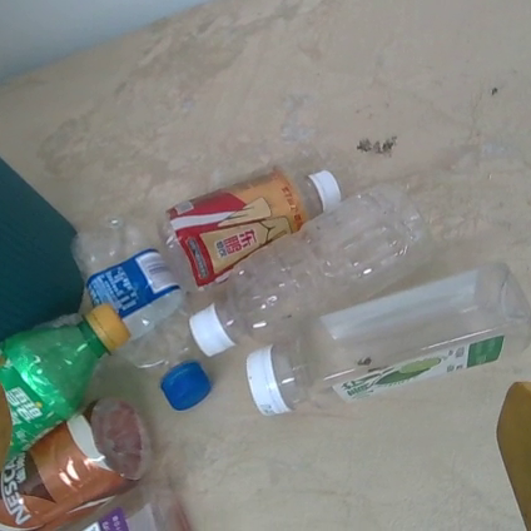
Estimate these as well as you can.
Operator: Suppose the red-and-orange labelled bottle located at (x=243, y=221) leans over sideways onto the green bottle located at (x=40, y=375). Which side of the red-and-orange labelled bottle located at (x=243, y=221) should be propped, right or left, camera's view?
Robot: left
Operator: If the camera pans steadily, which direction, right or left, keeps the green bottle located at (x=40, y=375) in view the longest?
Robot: left
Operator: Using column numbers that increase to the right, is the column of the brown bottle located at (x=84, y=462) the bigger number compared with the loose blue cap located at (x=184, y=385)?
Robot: no
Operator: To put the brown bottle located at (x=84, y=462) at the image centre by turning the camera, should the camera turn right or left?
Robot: left
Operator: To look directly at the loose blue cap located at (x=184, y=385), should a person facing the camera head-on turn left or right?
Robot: right
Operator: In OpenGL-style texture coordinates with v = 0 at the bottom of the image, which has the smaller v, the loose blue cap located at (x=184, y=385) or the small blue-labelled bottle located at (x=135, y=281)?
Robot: the loose blue cap
